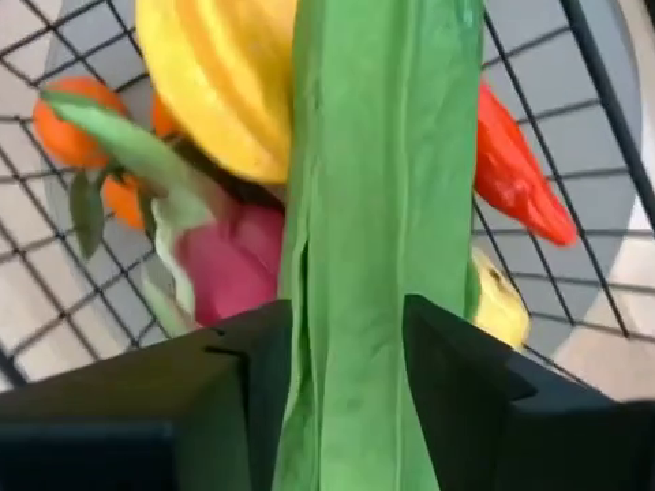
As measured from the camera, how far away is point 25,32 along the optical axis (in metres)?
0.222

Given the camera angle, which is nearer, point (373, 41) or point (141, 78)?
point (373, 41)

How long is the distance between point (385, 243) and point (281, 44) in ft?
0.245

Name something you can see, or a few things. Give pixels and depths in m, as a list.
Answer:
- red pepper (515, 169): 0.186 m
- yellow fruit (224, 82): 0.143 m

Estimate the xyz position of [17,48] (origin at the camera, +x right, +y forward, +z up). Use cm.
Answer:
(-15.6, 20.9, 9.9)

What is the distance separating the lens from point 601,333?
0.325 metres

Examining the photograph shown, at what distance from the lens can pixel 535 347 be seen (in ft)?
1.027

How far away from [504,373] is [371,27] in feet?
0.345

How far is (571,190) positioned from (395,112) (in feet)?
0.745

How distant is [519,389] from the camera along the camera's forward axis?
0.204ft

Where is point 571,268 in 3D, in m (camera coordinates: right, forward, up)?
(0.169, 0.316, -0.016)

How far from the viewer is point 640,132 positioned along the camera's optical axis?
0.315m

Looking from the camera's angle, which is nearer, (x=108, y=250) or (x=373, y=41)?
(x=373, y=41)

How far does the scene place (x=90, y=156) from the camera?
18.5cm

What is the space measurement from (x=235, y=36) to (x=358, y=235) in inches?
3.03

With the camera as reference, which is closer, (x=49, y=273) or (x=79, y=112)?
(x=79, y=112)

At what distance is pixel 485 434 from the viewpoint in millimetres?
66

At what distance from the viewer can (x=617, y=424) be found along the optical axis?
41 mm
